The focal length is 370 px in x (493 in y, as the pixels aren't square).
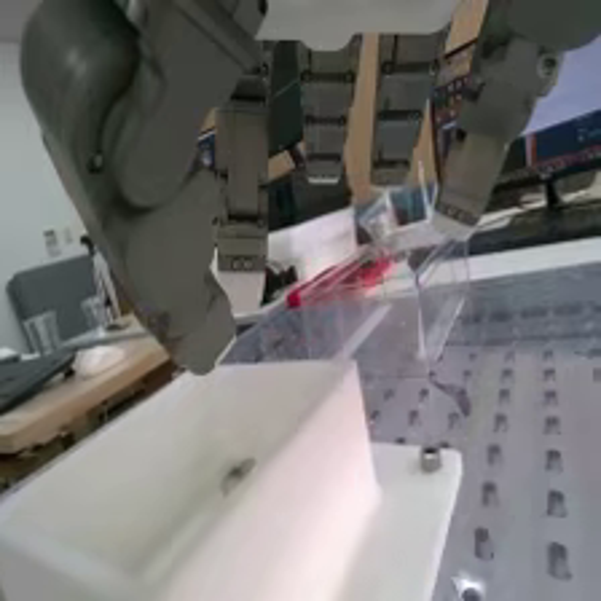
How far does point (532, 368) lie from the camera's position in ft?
0.78

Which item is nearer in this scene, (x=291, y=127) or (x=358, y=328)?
(x=358, y=328)

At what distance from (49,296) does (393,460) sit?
3.34 metres

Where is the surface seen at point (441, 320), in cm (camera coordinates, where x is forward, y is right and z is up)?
(30.9, 11.5, -1.4)

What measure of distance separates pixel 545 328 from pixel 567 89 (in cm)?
82.1

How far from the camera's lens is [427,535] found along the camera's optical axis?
0.14m

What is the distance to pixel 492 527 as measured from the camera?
0.15 m

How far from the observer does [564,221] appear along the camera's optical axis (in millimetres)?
805

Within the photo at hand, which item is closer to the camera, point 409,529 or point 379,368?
point 409,529

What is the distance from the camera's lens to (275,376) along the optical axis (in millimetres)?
182

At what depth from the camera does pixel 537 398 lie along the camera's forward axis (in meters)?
0.21

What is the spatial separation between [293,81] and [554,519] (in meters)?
1.38

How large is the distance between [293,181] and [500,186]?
0.63 m

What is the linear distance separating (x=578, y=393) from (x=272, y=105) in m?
1.40

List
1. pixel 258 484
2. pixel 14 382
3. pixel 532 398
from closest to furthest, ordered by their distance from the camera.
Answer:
pixel 258 484, pixel 532 398, pixel 14 382

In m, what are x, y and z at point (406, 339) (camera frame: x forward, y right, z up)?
(0.273, 0.076, -0.023)

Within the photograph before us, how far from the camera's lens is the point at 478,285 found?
419mm

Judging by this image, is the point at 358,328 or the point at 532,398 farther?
the point at 358,328

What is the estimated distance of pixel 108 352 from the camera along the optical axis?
77.3cm

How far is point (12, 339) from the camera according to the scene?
281.4 cm

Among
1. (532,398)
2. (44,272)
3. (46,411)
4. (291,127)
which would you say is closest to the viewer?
(532,398)

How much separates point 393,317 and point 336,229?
3.649 feet

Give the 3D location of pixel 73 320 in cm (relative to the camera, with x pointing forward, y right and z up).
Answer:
(292.4, -184.8, -12.9)
